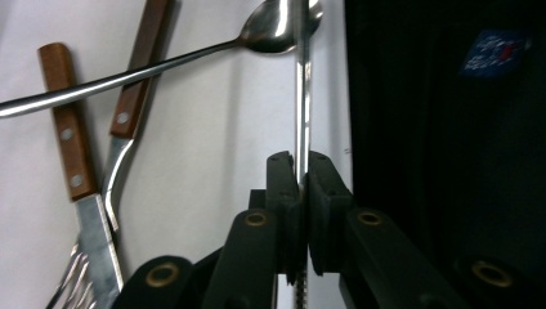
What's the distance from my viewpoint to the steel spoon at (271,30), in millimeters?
163
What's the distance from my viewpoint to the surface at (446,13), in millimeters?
237
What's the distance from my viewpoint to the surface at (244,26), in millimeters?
170
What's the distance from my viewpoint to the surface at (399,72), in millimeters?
227
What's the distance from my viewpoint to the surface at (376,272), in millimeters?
54
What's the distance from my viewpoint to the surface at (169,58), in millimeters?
172
